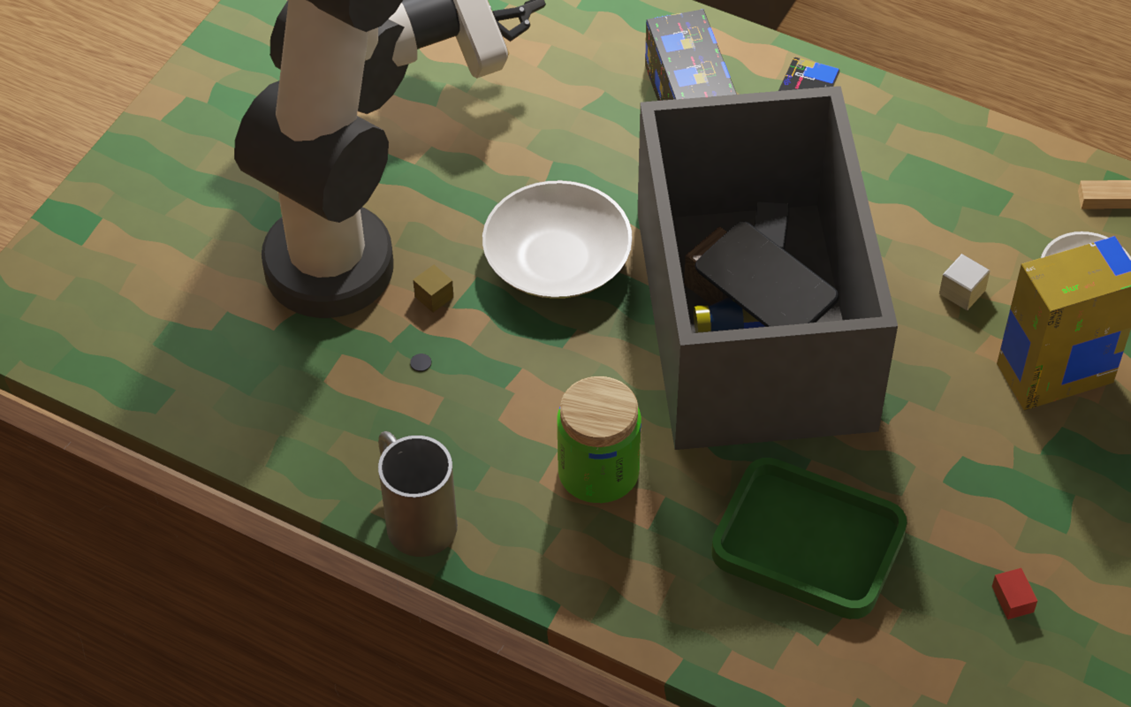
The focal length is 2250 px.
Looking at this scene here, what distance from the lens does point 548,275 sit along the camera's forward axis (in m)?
2.303

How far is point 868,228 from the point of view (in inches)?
83.50

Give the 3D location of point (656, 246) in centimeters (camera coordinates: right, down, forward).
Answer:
(8.8, -10.4, 218.6)

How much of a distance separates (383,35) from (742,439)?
1.819ft

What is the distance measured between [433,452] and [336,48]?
0.380 meters

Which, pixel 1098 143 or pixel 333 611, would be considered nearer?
pixel 333 611

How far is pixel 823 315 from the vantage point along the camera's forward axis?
7.446 feet

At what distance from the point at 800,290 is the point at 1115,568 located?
395mm

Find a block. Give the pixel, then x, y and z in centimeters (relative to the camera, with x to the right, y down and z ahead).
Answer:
[964,282], at (39.9, -7.1, 225.4)

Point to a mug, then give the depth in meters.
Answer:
(422, 513), 2.049 meters

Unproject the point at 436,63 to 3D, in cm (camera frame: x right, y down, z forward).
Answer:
(-14.2, -32.1, 248.6)

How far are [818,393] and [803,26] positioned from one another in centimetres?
162.1

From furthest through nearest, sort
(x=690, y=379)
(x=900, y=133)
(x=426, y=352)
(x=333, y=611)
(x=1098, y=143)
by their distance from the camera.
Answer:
1. (x=1098, y=143)
2. (x=900, y=133)
3. (x=426, y=352)
4. (x=690, y=379)
5. (x=333, y=611)

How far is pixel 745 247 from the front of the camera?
2.228 meters

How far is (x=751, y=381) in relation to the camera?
2.099 m

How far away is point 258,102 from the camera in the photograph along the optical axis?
7.019 feet

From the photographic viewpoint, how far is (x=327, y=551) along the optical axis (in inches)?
68.11

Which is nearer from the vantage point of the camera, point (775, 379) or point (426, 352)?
point (775, 379)

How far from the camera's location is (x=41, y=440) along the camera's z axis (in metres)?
1.798
